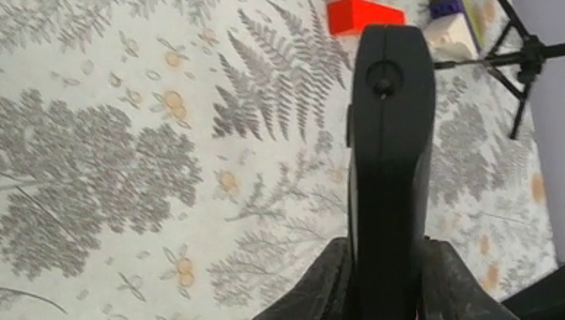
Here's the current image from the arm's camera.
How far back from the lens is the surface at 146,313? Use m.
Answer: 0.36 meters
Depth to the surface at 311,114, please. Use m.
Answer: 0.47 meters
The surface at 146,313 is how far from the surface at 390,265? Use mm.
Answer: 271 millimeters
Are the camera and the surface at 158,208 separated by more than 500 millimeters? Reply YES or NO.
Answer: NO
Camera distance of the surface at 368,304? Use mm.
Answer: 114 millimeters
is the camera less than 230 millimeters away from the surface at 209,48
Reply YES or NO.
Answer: NO
